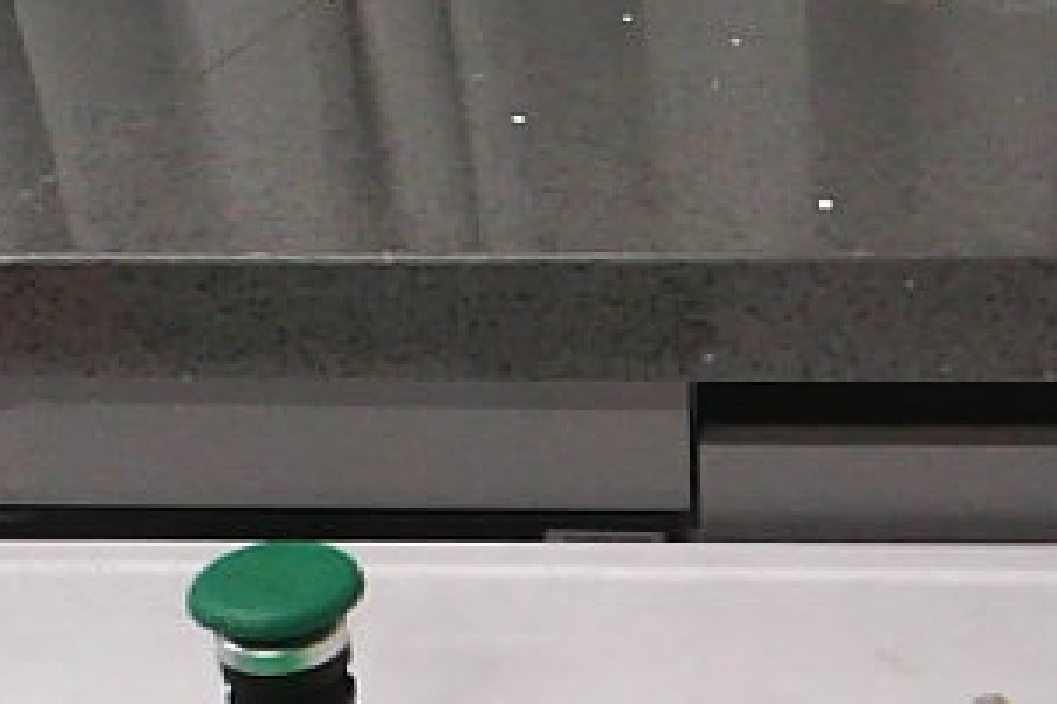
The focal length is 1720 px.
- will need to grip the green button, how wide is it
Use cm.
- Approximately 3.6 centimeters.
